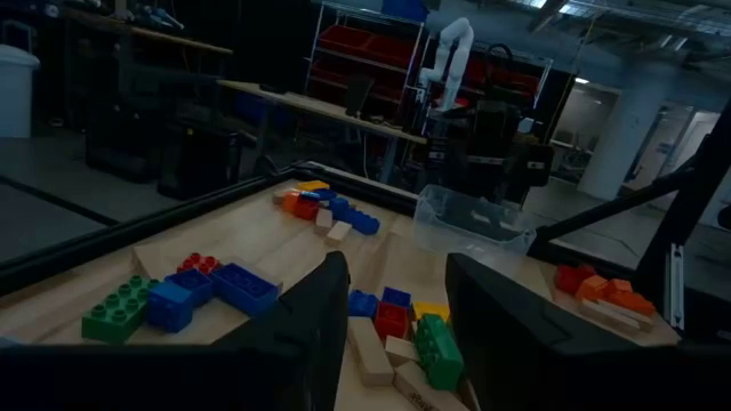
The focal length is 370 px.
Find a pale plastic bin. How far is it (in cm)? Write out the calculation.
Position in the image: (18, 115)
Edges: (19, 49), (19, 137)
Apparent span = 137 - 49 = 88 px
True span: about 64.4 cm
Distance from the camera = focal length * true span / apparent span = 370 * 64.4 / 88 = 270.8 cm
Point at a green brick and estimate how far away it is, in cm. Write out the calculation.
Position in the image: (112, 320)
Edges: (110, 295), (136, 328)
Apparent span = sqrt((136 - 110)^2 + (328 - 295)^2) = 42 px
True span: about 3.5 cm
Distance from the camera = focal length * true span / apparent span = 370 * 3.5 / 42 = 30.8 cm
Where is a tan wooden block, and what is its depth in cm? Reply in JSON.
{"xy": [374, 365], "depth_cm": 32.0}
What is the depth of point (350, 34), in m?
3.37
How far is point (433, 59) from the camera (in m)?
3.37
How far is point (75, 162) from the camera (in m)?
2.69
